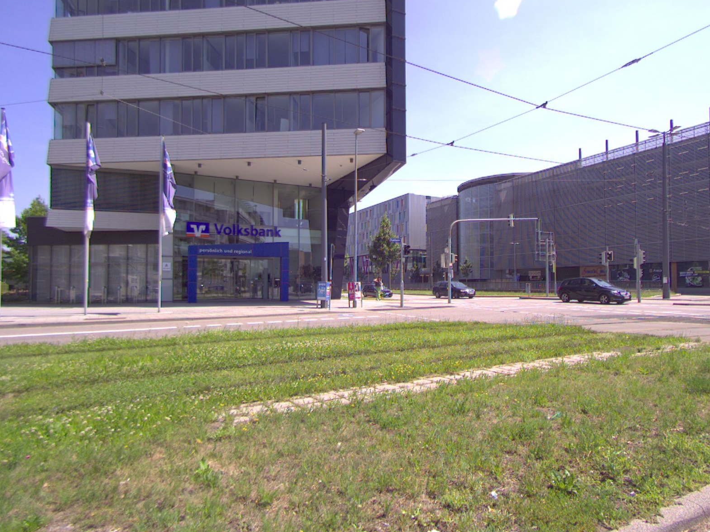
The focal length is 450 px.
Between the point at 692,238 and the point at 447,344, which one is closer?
the point at 447,344

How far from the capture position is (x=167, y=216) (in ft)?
59.0

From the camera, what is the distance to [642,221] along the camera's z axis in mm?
68652

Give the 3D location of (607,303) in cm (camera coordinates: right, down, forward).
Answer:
(1369, 194, 2347)

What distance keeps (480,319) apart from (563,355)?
22.7ft

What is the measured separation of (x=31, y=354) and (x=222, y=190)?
79.0 ft

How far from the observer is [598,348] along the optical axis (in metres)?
8.53

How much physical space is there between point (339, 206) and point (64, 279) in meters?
19.1

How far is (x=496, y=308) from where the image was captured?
20.6 metres

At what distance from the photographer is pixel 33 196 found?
69.7 m

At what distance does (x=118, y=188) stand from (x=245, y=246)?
8.78 meters

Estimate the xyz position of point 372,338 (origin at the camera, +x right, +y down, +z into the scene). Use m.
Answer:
(0.38, 1.53, 9.67)

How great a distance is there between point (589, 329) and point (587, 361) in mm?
5718

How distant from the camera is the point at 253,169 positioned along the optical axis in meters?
29.9

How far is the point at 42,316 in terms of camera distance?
51.5ft

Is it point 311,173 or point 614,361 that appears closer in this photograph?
point 614,361

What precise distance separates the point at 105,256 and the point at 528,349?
99.2 feet

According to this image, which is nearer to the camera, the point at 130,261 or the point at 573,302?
the point at 573,302

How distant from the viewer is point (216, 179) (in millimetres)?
31832

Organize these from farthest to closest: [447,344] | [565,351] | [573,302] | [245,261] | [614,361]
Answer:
[245,261] > [573,302] > [447,344] > [565,351] > [614,361]

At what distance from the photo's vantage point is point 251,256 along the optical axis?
120 feet

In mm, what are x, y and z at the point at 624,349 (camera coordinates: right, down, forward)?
(5079, 1514, 8138)

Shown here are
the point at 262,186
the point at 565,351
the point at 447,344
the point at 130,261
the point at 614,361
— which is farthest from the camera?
the point at 262,186
